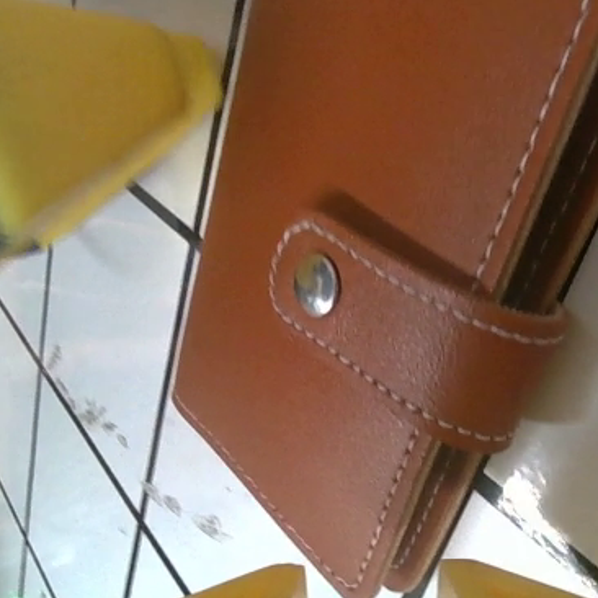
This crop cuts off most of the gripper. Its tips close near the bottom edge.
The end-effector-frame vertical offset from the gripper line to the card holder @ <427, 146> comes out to 5.9 centimeters up.
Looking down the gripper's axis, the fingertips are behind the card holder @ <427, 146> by 2.1 centimeters.
